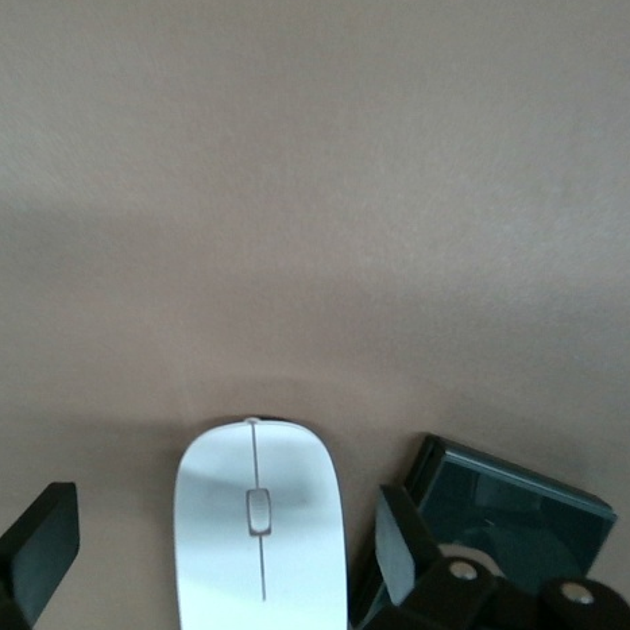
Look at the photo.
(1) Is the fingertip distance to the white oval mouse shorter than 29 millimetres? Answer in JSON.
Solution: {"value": true}
